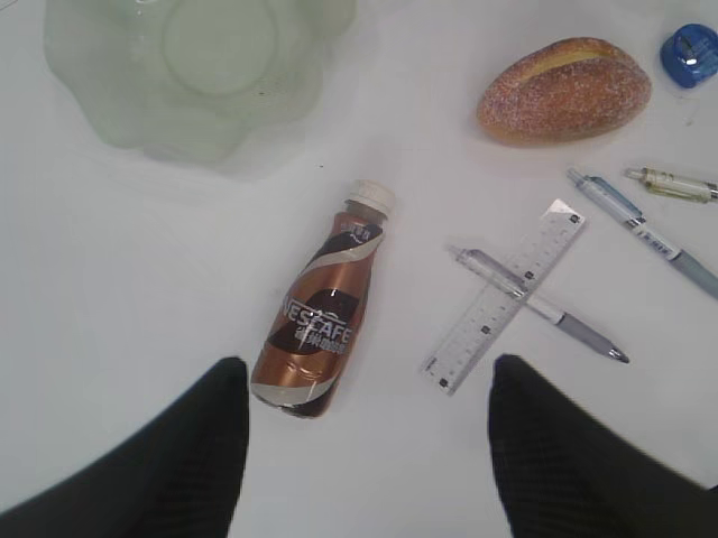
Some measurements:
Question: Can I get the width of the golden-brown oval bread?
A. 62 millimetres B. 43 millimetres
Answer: A

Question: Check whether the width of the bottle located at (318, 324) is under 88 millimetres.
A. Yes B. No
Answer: A

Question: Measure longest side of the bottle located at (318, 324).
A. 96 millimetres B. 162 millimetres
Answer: B

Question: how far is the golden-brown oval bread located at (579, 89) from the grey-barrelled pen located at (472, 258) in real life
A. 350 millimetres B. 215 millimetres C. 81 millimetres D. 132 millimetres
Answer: D

